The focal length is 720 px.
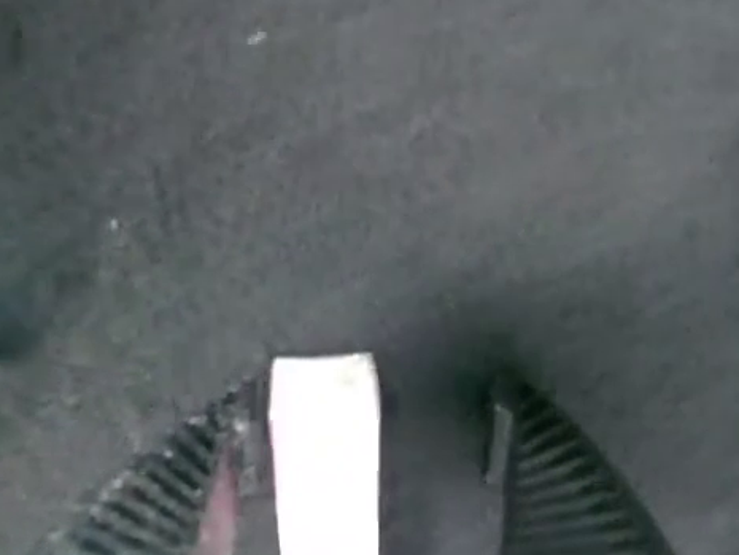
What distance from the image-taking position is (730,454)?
0.13m

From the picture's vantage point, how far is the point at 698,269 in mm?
119

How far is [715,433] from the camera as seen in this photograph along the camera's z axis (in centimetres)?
13.2

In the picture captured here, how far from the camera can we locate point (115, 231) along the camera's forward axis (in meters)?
0.11

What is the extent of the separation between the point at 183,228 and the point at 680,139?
76 mm

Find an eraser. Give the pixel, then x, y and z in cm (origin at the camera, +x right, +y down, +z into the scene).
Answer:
(325, 511), at (-0.8, 4.1, 12.4)

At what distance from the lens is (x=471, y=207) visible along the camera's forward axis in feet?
0.37

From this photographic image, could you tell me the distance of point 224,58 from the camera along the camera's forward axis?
0.341ft

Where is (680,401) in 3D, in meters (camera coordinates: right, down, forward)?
(0.054, 0.022, 0.129)

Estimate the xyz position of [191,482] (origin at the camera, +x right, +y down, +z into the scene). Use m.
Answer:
(-0.026, 0.030, 0.101)

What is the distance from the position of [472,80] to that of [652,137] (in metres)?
0.03

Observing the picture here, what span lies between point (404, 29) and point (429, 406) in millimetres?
63

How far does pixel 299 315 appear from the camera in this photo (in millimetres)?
120

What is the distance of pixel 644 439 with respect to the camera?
0.13m
